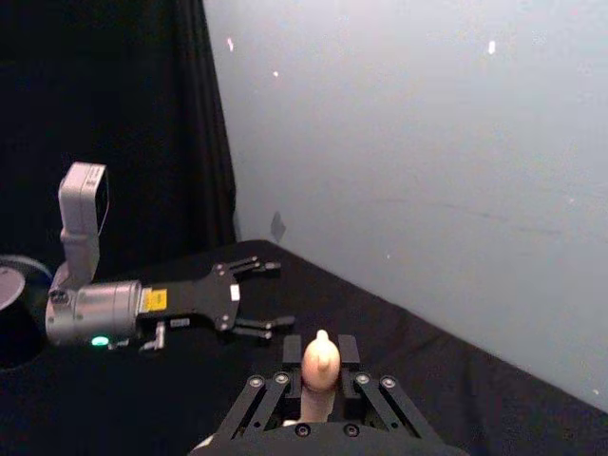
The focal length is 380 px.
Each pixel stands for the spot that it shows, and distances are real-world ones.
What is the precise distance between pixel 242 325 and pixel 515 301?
0.313 metres

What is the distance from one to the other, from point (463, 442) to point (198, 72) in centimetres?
89.1

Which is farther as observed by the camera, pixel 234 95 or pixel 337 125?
pixel 234 95

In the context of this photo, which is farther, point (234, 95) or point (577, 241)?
point (234, 95)

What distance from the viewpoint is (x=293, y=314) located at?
1.914ft

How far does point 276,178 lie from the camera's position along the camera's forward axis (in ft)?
2.637

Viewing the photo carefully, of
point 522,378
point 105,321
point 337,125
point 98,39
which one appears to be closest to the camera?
point 105,321

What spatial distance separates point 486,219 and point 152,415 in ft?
1.435

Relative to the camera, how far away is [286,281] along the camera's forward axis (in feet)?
2.262

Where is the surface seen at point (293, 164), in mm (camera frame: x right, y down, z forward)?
(-17, -125, 740)

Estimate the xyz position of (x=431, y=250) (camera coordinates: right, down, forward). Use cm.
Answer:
(17.8, 3.0, 51.3)

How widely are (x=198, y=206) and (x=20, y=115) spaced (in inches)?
16.45

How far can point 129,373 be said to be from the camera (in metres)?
0.471

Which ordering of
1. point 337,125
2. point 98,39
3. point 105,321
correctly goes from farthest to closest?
point 98,39 → point 337,125 → point 105,321

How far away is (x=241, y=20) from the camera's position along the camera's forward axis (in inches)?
30.24

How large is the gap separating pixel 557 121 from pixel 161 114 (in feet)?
2.688

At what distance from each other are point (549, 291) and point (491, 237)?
0.082 meters

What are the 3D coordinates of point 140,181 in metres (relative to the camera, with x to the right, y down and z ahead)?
(-0.395, -0.113, 0.912)

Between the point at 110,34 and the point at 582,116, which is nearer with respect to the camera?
the point at 582,116

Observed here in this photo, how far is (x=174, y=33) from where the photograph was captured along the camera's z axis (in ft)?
2.878

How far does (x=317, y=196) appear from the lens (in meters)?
0.699

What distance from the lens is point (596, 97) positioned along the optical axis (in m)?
0.327

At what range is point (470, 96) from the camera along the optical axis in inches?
16.45
